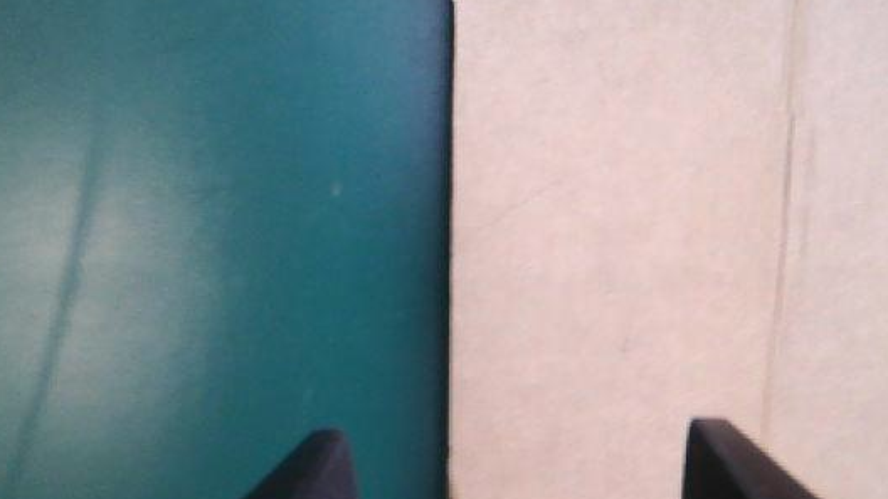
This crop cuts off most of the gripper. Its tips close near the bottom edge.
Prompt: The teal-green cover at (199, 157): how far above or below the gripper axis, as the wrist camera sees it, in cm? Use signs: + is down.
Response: -1.9

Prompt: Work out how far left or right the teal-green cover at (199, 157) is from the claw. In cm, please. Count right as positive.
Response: -8.7

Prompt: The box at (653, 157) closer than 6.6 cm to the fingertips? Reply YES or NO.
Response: NO.

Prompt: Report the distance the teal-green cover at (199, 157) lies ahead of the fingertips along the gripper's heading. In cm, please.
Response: 12.7

